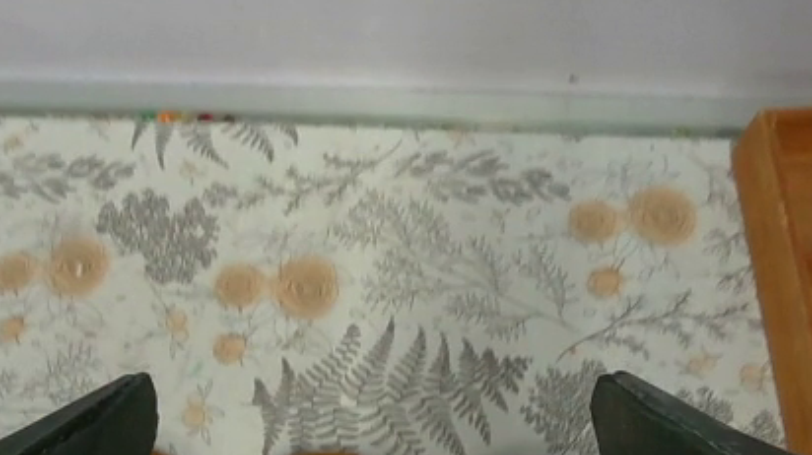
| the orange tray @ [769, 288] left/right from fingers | right 8.4 inches |
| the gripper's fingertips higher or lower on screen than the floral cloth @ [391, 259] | lower |
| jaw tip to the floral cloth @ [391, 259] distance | 12.4 inches |
